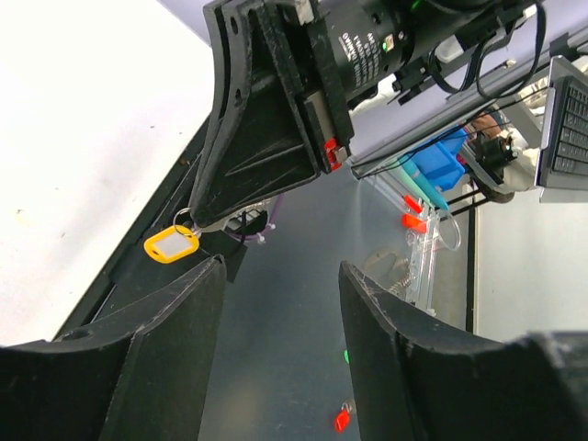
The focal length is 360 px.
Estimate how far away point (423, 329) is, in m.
0.08
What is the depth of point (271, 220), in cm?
61.3
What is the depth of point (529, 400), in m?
0.03
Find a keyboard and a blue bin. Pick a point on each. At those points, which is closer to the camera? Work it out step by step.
Keyboard: at (565, 119), depth ≈ 47.7 cm
Blue bin: at (441, 165), depth ≈ 95.1 cm
Compare the depths: 47.7 < 95.1
Closer to the camera: keyboard
